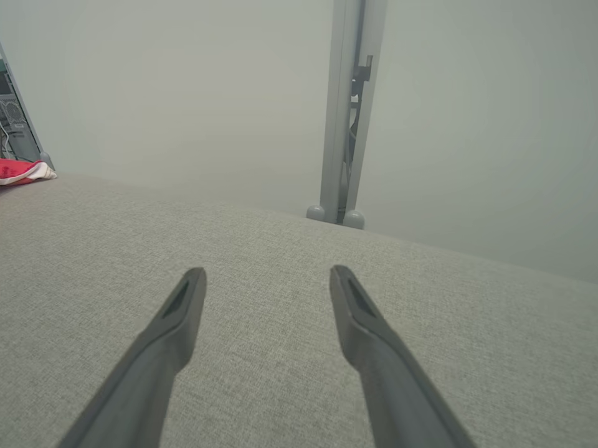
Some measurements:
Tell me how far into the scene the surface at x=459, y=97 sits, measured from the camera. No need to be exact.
Estimated at 47 centimeters.
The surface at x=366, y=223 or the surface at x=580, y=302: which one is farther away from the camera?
My answer is the surface at x=366, y=223.
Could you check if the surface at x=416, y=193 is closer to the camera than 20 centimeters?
no
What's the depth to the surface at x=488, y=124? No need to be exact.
It's roughly 47 centimeters from the lens.
